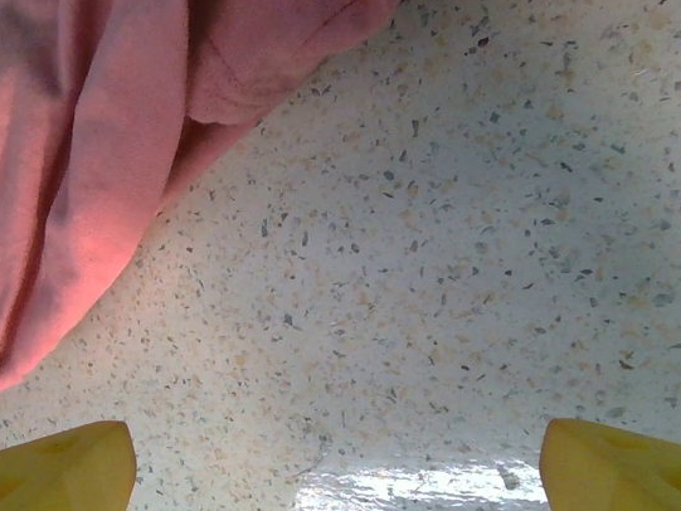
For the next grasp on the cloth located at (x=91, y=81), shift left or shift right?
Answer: Hmm, left.
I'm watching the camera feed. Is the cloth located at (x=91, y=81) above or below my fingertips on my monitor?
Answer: In the frame, the cloth located at (x=91, y=81) is above the fingertips.
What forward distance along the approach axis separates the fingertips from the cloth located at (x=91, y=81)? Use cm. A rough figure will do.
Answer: Roughly 8 centimeters.
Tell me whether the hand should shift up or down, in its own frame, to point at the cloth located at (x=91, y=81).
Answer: Move up.
